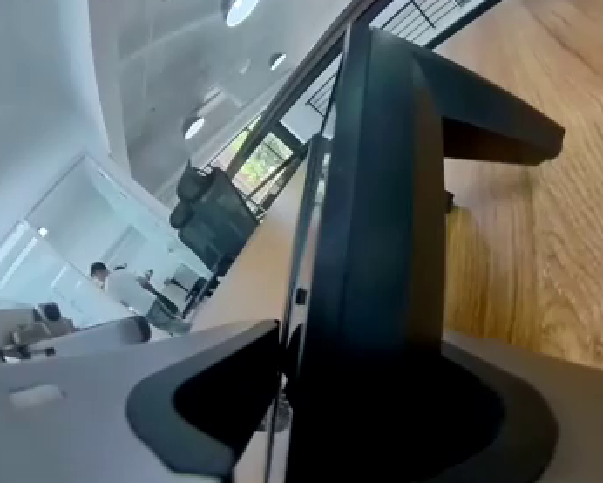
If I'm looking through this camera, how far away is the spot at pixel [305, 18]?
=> 458.6 cm.
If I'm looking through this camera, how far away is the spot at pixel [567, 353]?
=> 7.0 cm.
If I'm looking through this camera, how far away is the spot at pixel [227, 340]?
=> 7.8 cm.
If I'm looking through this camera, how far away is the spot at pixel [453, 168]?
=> 19.1 cm.
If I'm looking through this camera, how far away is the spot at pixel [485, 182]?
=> 15.5 cm.
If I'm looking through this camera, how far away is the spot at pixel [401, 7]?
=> 375.6 cm.
